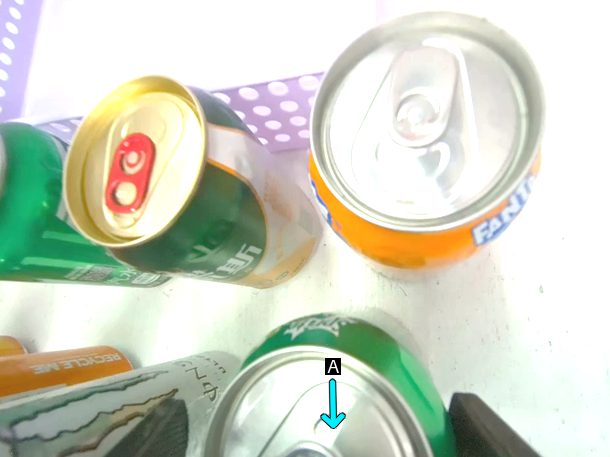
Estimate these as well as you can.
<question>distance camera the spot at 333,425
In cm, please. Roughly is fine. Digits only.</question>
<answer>7</answer>
